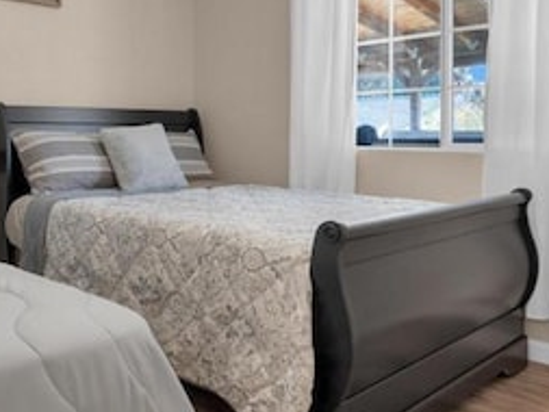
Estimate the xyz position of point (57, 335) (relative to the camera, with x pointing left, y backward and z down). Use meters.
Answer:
(0.46, -1.24, 0.27)

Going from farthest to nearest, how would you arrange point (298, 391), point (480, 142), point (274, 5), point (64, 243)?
point (274, 5)
point (480, 142)
point (64, 243)
point (298, 391)

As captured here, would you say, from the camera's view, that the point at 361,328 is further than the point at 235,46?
No

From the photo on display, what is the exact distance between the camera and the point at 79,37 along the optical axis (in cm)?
343

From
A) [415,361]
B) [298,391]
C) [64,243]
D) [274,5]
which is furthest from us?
[274,5]

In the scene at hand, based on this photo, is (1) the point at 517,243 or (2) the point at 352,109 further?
(2) the point at 352,109

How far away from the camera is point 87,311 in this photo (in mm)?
1380

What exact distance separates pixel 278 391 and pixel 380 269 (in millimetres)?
461

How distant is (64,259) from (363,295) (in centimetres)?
145

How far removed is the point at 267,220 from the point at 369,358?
658 mm

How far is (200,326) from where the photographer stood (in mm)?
2037

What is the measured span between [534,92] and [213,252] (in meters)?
1.67

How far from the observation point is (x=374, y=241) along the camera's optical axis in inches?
72.1

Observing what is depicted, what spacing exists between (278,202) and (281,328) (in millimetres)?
1089

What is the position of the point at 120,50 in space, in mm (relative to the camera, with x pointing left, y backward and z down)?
(995, -3679, -1000)

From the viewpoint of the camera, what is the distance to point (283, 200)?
2.90 m

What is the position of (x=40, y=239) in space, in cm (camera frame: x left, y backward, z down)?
(112, -275, 16)

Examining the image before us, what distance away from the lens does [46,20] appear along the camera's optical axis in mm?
3243

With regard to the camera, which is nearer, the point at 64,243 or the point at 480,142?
the point at 64,243

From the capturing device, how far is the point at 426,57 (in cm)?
327

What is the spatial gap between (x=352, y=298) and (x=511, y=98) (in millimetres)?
1578

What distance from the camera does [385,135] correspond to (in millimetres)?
3425

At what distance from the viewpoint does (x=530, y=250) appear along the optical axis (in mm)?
2777
